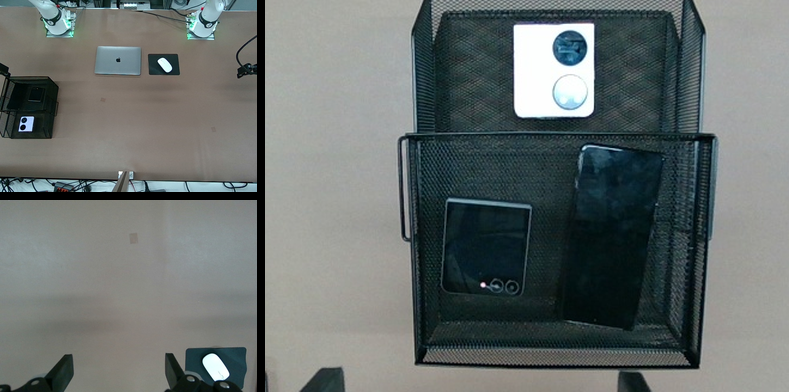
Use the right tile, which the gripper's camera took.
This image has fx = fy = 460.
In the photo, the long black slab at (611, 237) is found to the right of the gripper.
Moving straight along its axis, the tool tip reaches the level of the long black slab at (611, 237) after 0.24 m.
